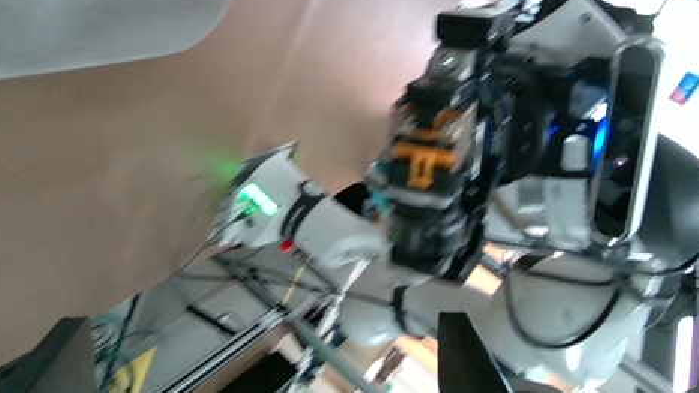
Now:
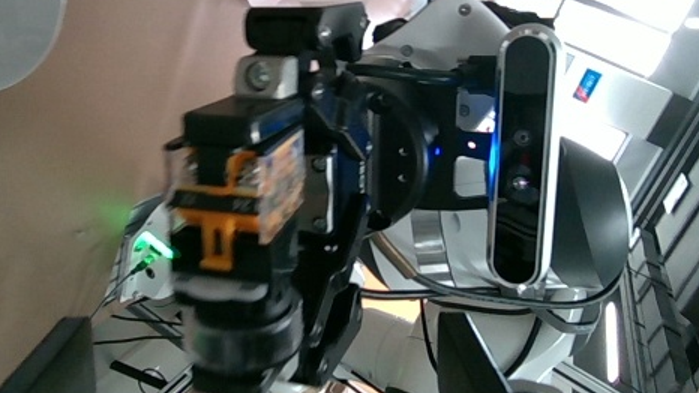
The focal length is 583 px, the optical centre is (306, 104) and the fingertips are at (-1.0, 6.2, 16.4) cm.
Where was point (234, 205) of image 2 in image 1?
[436, 146]
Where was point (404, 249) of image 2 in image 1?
[512, 210]
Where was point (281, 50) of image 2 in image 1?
[462, 44]
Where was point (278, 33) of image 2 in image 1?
[460, 32]
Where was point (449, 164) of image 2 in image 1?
[559, 142]
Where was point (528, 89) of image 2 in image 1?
[635, 89]
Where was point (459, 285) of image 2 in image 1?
[553, 247]
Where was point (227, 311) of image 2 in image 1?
[421, 214]
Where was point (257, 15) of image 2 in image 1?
[445, 18]
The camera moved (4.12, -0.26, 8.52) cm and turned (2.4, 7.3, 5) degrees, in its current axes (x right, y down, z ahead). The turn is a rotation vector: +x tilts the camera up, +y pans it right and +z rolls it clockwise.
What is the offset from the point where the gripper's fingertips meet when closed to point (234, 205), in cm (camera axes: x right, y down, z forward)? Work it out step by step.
In image 1: (436, 146)
Lens distortion: small
With the camera's turn undone = (436, 146) rotated by (-2.4, -7.3, -5) degrees = (364, 161)
Shift in x = 364 - 234 = 130 px
Pixels from centre = 364 - 306 = 58 px
Depth = (focal length × move right - pixels from centre × move ahead) / shift = (583 × 4.12 - 58 × 8.52) / 130 = (2401.96 - 494.16) / 130 = 1907.8 / 130 = 14.7 cm
Right of the camera = (x - centre x) × depth / focal length = (234 - 306) × 14.7 / 583 = -1.8 cm
Down from the camera = (y - centre y) × depth / focal length = (205 - 104) × 14.7 / 583 = 2.5 cm
From the fingertips = (right, down, depth) - fingertips = (-1.8, 2.5, 14.7) - (-1.0, 6.2, 16.4) = (-0.8, -3.7, -1.7) cm
Between the fingers? no
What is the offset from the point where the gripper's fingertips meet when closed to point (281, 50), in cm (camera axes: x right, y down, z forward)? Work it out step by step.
In image 1: (462, 44)
Lens distortion: small
With the camera's turn undone = (462, 44) rotated by (-2.4, -7.3, -5) degrees = (380, 60)
Shift in x = 380 - 281 = 99 px
Pixels from centre = 380 - 306 = 74 px
Depth = (focal length × move right - pixels from centre × move ahead) / shift = (583 × 4.12 - 74 × 8.52) / 99 = (2401.96 - 630.48) / 99 = 1771.48 / 99 = 17.9 cm
Right of the camera = (x - centre x) × depth / focal length = (281 - 306) × 17.9 / 583 = -0.8 cm
Down from the camera = (y - centre y) × depth / focal length = (50 - 104) × 17.9 / 583 = -1.7 cm
From the fingertips = (right, down, depth) - fingertips = (-0.8, -1.7, 17.9) - (-1.0, 6.2, 16.4) = (0.2, -7.9, 1.5) cm
Between the fingers? no
